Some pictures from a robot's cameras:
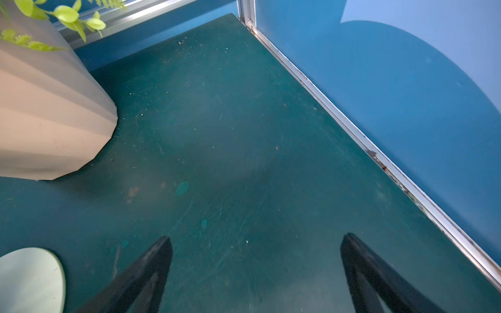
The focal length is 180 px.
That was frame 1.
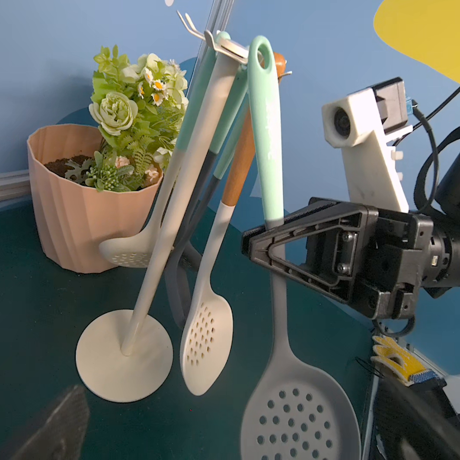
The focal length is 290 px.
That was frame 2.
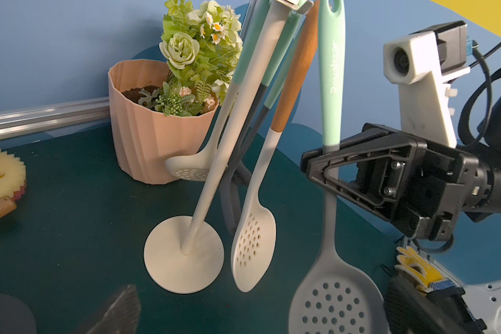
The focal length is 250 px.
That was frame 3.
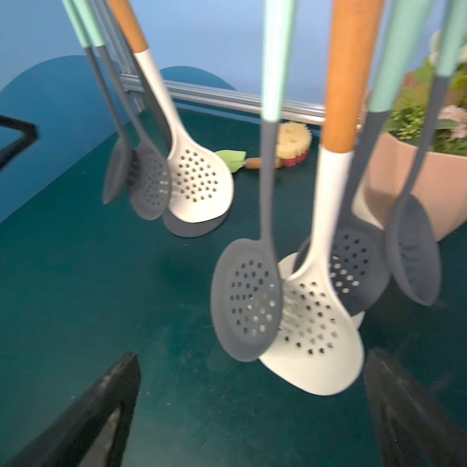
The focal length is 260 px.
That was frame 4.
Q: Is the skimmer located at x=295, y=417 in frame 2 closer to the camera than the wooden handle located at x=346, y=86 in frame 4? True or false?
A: False
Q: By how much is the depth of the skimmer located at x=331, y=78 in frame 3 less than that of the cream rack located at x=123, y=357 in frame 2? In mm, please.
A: 235
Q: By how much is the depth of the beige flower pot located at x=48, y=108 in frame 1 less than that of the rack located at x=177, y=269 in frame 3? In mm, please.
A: 215
